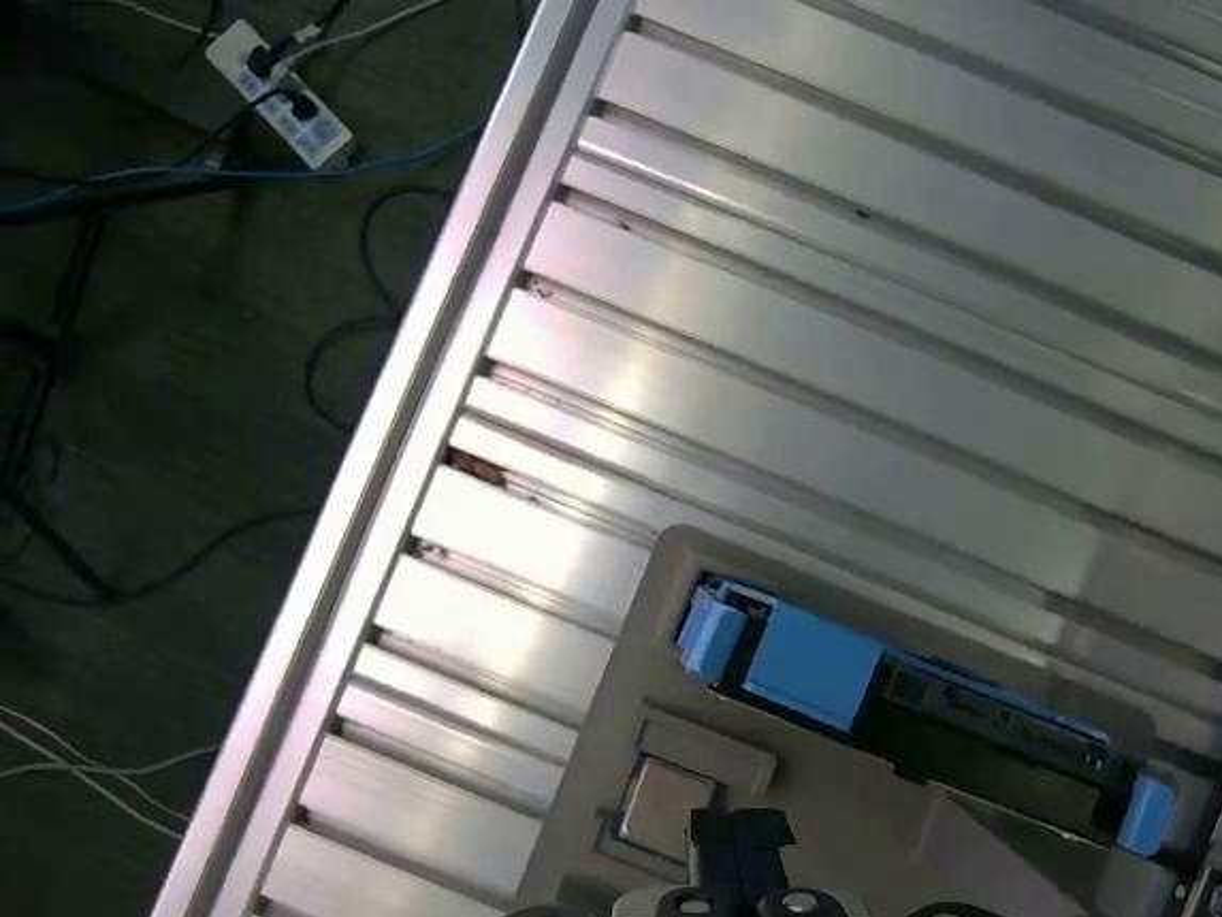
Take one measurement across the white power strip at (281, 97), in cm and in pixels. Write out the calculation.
Physical size ≈ 7.5 cm
Edge pixels: (261, 117), (299, 80)
Size in the image = sqrt((299 - 261)^2 + (117 - 80)^2) = 53 px
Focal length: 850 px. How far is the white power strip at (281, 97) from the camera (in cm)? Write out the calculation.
Depth = focal length * physical size / size in the image = 850 * 7.5 / 53 = 120.3 cm
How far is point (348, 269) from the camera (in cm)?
119.4
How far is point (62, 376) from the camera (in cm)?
117.3
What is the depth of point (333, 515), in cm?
34.8
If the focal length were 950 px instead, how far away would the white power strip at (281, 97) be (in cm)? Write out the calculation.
Depth = focal length * physical size / size in the image = 950 * 7.5 / 53 = 134.4 cm
